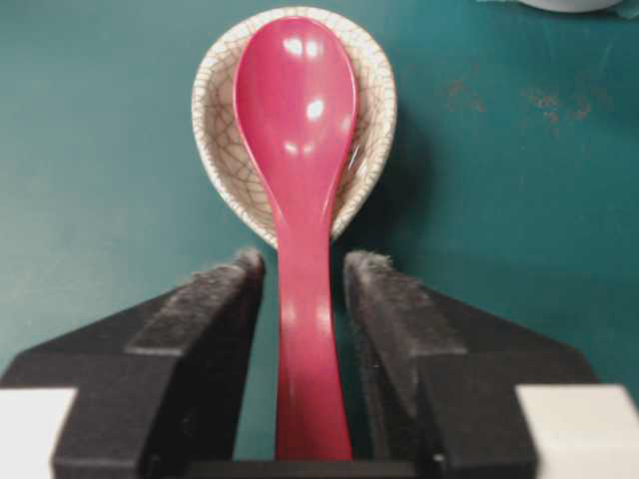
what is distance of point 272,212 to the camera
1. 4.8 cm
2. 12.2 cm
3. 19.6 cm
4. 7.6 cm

3

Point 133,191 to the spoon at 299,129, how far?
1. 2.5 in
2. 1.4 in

1

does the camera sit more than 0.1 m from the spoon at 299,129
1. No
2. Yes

2

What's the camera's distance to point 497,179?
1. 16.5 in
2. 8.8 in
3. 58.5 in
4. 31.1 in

2

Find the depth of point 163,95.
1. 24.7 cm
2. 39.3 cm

1

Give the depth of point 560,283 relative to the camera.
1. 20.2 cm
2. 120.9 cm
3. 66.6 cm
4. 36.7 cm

1

